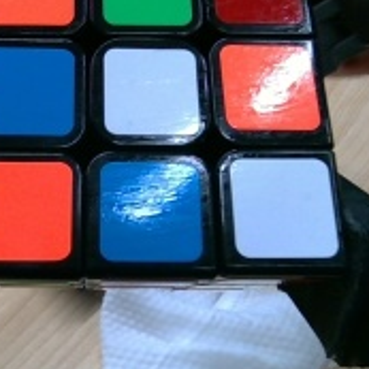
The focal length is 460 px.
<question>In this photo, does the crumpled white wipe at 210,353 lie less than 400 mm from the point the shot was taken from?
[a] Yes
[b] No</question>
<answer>[a] Yes</answer>
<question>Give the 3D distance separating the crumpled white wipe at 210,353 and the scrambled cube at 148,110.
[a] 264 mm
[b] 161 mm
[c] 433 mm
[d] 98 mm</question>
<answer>[b] 161 mm</answer>
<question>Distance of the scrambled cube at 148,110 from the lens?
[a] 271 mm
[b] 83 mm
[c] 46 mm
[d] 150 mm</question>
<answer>[b] 83 mm</answer>
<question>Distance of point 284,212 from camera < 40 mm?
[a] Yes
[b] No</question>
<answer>[b] No</answer>
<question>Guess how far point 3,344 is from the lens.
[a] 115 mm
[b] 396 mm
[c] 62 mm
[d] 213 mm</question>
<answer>[d] 213 mm</answer>
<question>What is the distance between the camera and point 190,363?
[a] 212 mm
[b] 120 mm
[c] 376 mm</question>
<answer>[a] 212 mm</answer>
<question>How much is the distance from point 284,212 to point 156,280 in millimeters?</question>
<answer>24 mm.</answer>
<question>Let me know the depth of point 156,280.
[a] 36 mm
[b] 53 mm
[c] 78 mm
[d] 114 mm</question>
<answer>[c] 78 mm</answer>
